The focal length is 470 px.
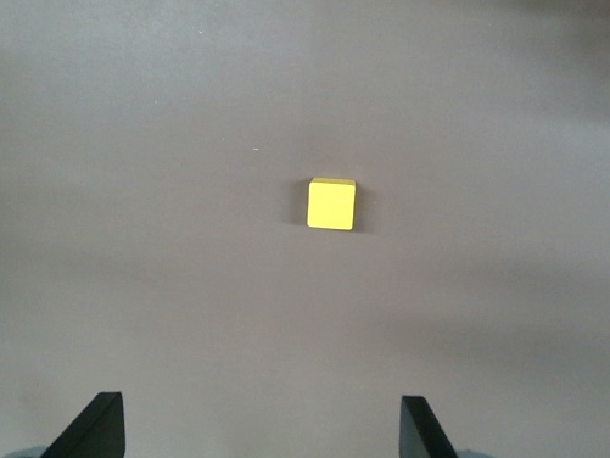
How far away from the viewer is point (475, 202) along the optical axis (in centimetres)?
54.9

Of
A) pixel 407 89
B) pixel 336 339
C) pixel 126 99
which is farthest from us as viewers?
pixel 336 339

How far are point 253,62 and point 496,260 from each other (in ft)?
1.198

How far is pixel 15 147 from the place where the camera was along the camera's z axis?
59.1cm

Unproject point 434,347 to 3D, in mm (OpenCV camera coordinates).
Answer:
(163, 150, 595)

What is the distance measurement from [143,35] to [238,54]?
0.375 ft

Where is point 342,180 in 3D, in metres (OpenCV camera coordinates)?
(0.044, -0.056, 0.553)

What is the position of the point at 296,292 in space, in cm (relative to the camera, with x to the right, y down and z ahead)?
(-1.1, 8.1, 59.7)

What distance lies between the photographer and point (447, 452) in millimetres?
114

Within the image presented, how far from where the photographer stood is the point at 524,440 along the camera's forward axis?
0.611m

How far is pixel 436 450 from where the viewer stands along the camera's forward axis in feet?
0.379

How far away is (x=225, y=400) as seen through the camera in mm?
643

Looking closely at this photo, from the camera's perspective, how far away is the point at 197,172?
574 millimetres

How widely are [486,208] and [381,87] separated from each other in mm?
185

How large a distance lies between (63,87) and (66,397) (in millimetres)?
433

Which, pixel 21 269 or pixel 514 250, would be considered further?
pixel 21 269

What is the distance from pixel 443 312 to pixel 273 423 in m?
0.278

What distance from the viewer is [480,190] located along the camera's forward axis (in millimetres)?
545

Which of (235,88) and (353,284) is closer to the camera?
(235,88)

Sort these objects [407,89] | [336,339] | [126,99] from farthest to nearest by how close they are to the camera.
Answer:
[336,339] → [126,99] → [407,89]

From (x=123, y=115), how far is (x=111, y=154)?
51 mm

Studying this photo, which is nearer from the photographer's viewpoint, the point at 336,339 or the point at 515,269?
the point at 515,269

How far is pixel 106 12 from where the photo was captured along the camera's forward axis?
542 mm
